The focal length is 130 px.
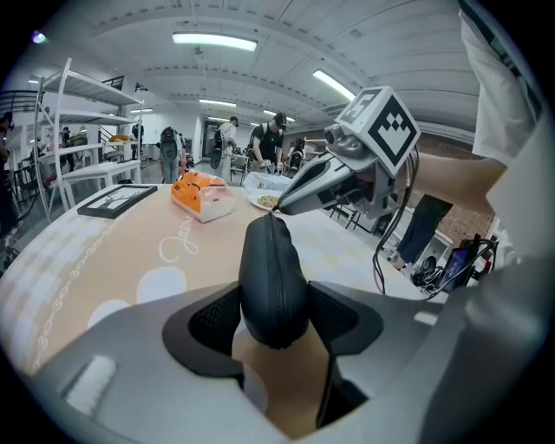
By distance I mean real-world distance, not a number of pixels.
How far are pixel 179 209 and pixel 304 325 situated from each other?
0.32 meters

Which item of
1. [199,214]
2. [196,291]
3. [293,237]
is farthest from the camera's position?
[293,237]

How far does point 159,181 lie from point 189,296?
3.88m

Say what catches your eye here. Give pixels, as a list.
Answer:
- black oblong zippered glasses case [270, 261]

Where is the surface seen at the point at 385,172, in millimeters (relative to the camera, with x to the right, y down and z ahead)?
(116, -48, 106)

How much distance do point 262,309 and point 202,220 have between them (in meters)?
0.21

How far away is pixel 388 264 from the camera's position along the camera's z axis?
0.753 ft

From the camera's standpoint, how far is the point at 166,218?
0.23 meters

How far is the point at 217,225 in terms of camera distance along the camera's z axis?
9.81 inches

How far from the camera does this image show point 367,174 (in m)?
0.12

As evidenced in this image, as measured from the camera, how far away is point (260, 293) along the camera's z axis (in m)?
0.09

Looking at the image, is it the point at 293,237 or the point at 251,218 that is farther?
the point at 251,218

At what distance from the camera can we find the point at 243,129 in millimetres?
4869

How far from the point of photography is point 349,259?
0.751 ft

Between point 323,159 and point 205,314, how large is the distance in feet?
0.69

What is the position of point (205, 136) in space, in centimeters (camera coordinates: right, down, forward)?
(-292.8, -355.8, 475.1)

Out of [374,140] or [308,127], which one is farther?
[308,127]

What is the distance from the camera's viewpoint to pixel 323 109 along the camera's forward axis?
3062 millimetres
